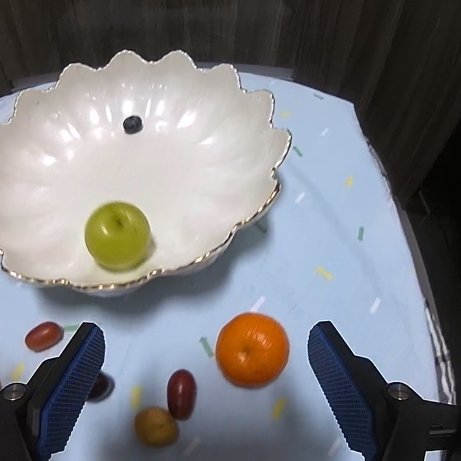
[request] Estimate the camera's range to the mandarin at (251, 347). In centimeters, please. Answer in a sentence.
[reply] The mandarin at (251, 347) appears at a camera distance of 18.4 cm.
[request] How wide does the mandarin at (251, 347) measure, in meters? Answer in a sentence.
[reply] A grasp on the mandarin at (251, 347) requires a jaw opening of about 0.046 m.
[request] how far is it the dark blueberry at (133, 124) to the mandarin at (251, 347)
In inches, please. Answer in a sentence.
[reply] In the real scene, the dark blueberry at (133, 124) and the mandarin at (251, 347) are separated by 10.2 in, point to point.
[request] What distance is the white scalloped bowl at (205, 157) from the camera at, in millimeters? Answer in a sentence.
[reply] Along the camera's viewing axis, the white scalloped bowl at (205, 157) is 313 mm out.
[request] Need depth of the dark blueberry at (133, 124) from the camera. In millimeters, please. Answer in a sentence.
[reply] The camera sees the dark blueberry at (133, 124) at a depth of 324 mm.
